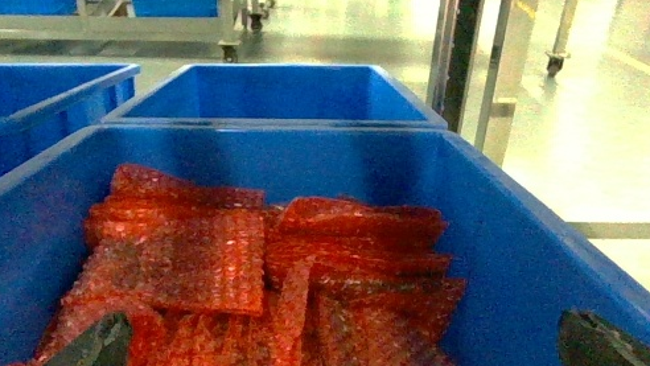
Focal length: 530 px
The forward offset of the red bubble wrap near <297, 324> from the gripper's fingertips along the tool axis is one hundred seventy-three millimetres.
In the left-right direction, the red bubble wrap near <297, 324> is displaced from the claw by nine millimetres left.
